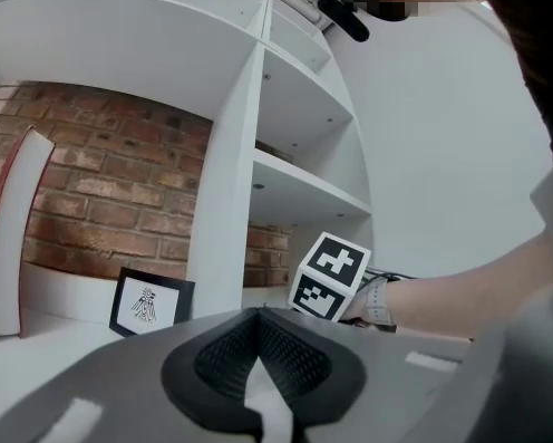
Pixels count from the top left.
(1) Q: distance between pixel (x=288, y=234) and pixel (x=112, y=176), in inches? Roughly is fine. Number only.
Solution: 22
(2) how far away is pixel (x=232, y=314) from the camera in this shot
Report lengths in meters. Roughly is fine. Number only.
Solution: 0.09
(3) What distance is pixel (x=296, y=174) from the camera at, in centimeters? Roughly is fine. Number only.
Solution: 19
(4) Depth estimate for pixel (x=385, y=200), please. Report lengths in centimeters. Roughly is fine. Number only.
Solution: 62
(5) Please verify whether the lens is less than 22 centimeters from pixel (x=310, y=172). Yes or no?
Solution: no
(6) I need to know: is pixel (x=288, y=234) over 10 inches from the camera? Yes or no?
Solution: yes
